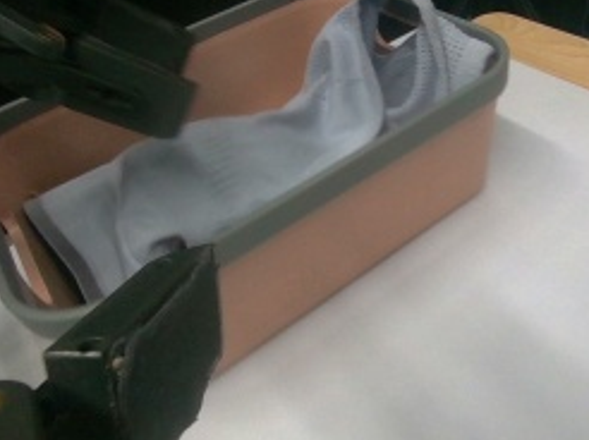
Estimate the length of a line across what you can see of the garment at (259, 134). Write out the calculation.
Real size ~ 24.2 cm
Endpoints: (67, 265), (435, 15)
Size in pixels = sqrt((435 - 67)**2 + (265 - 15)**2) = 445 px
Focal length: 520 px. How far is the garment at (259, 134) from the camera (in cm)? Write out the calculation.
Depth = focal length * real size / size in pixels = 520 * 24.2 / 445 = 28.3 cm
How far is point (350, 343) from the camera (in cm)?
26.8
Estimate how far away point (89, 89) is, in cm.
18.9
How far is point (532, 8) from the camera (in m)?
1.39
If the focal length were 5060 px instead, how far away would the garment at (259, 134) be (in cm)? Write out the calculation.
Depth = focal length * real size / size in pixels = 5060 * 24.2 / 445 = 275.2 cm
